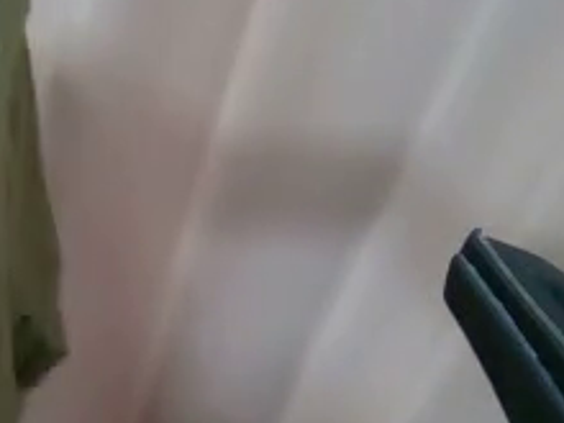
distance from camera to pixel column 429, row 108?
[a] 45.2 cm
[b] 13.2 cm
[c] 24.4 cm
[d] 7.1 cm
a

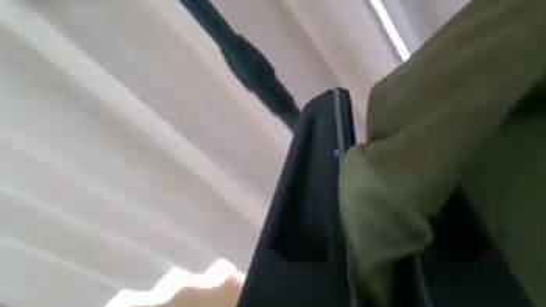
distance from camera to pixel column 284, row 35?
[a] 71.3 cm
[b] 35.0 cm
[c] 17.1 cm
a

